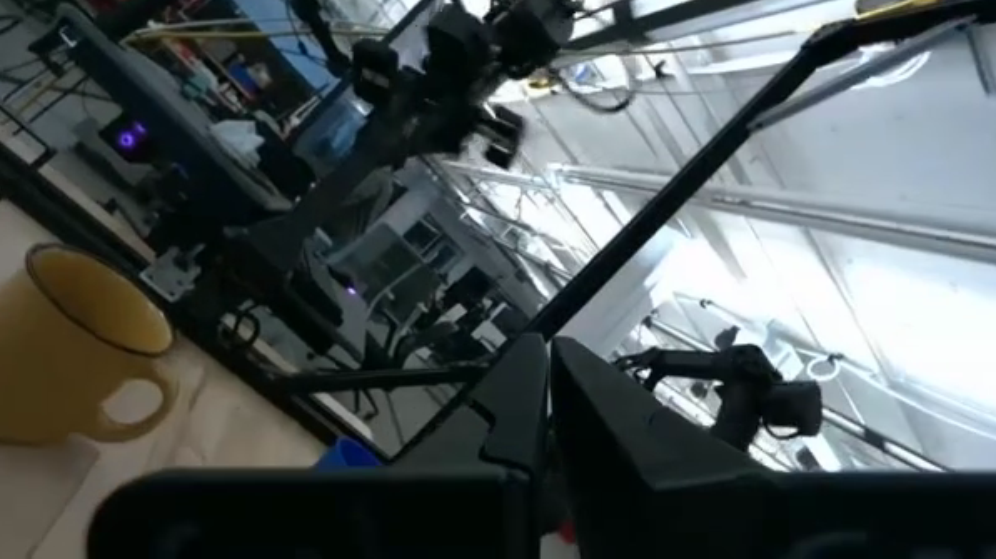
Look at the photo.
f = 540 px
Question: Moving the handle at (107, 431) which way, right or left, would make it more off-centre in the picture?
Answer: left

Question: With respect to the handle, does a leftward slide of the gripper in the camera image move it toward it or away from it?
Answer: toward it

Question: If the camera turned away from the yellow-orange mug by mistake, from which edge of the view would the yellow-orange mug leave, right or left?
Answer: left

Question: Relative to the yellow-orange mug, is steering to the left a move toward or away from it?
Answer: toward

